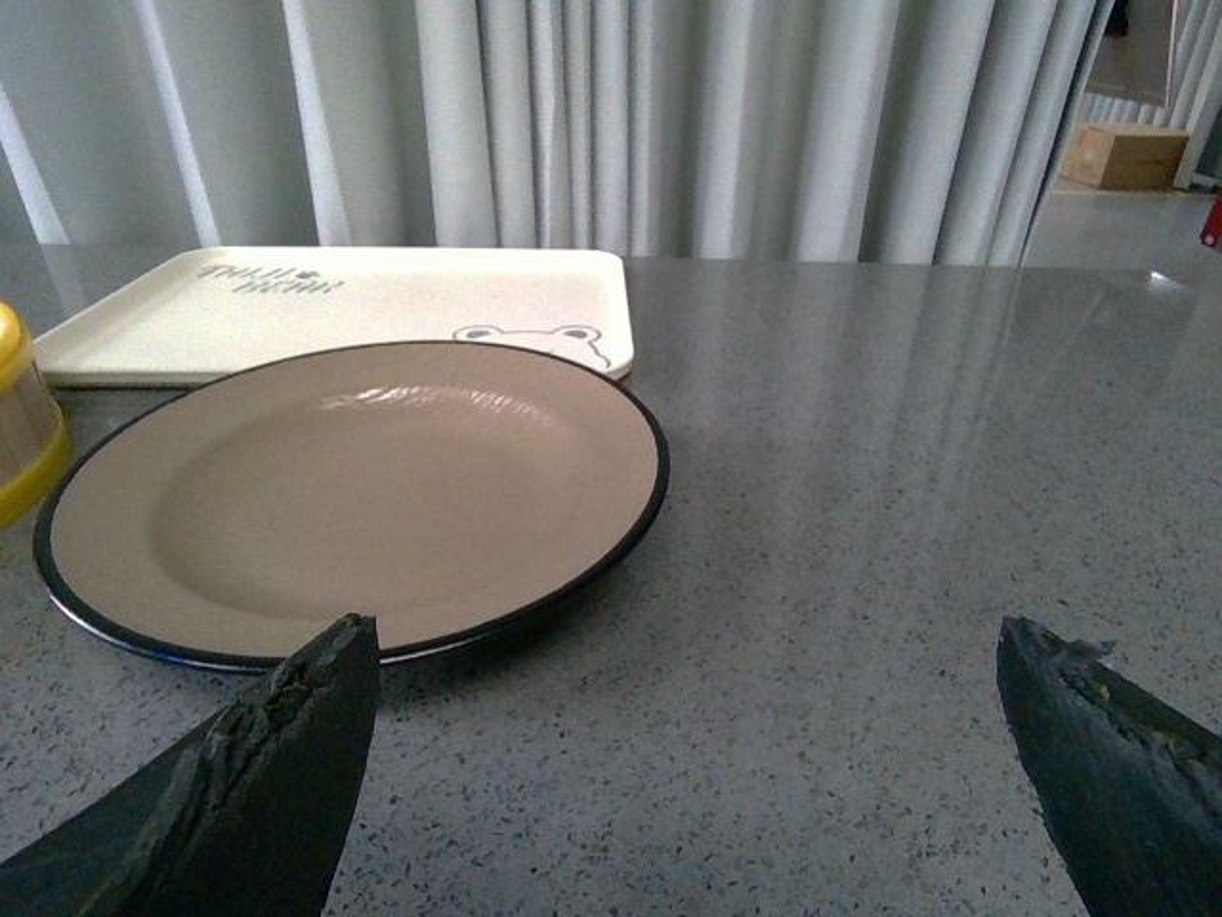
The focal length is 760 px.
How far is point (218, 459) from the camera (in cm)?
31.9
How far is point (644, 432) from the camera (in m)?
0.310
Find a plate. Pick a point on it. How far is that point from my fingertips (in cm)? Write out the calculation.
Where the fingertips would meet: pixel (671, 638), depth ~ 10.0 cm
Plate: pixel (365, 505), depth ~ 32.2 cm
Ahead = object depth - fingertip depth = 32.2 - 10.0 = 22.2 cm
Right of the fingertips ~ -11.2 cm
Down from the fingertips ~ -0.7 cm
Total distance = sqrt(ahead**2 + right**2 + down**2) = sqrt(22.2**2 + (-11.2)**2 + (-0.7)**2) = 24.9 cm
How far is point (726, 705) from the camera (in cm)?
25.0
